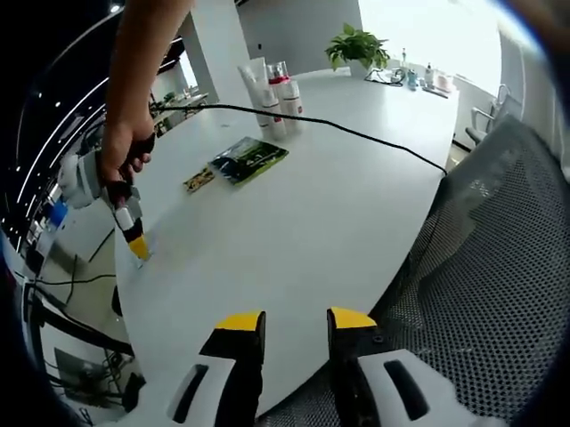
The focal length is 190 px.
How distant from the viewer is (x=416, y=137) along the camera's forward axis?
0.317 metres

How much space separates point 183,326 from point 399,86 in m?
1.174

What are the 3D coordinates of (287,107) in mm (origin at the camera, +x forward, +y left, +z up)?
(329, 14, 240)

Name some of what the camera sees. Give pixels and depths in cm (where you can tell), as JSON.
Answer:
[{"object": "white table", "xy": [329, 213], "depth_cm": 22.7}, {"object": "bottles", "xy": [272, 98], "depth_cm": 29.6}, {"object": "green booklet", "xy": [249, 159], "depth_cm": 33.4}, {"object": "black cable", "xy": [356, 133]}]

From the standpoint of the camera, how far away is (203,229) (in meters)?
0.250

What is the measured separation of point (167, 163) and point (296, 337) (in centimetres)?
56.5

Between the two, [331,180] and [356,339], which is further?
[331,180]

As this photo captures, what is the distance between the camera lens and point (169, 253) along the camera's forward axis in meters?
0.235

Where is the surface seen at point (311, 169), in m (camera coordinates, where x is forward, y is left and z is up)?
(0.287, -0.027, 0.088)

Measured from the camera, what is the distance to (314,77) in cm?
90.2

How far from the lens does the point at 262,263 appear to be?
20.1cm

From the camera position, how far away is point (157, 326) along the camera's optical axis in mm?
165

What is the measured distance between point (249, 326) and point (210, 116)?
882 millimetres

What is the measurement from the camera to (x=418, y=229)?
190 millimetres

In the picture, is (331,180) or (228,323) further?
(331,180)

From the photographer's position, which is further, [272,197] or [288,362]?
[272,197]

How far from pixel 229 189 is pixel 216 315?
0.659ft

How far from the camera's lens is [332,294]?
6.61 inches
